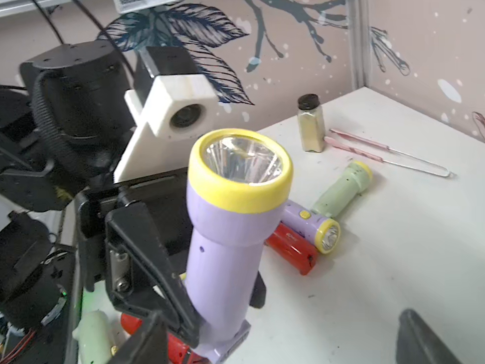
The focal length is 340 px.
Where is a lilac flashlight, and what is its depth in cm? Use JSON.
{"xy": [240, 166], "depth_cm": 15.2}
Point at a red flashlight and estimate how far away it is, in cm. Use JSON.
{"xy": [286, 243], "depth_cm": 45.7}
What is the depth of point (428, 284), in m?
0.41
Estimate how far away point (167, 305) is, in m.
0.19
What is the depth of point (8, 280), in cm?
40.0
